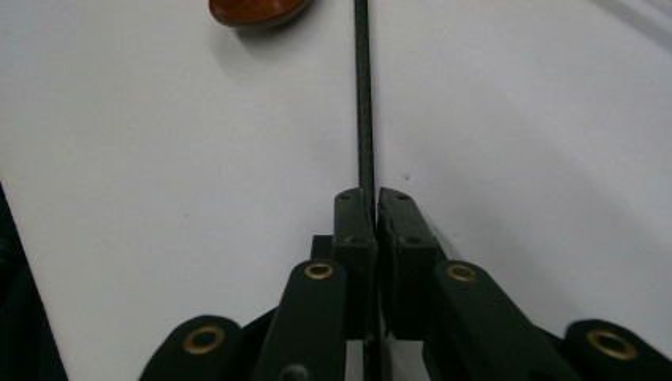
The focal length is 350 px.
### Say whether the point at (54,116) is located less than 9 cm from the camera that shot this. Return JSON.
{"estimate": false}

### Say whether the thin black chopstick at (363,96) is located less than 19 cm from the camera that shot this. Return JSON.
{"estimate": true}

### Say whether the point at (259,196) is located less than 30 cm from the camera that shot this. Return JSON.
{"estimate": true}

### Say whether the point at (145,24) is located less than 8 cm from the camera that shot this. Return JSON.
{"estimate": false}

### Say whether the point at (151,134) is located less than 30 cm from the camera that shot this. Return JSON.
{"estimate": true}

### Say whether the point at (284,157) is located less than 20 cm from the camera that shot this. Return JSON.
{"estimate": true}

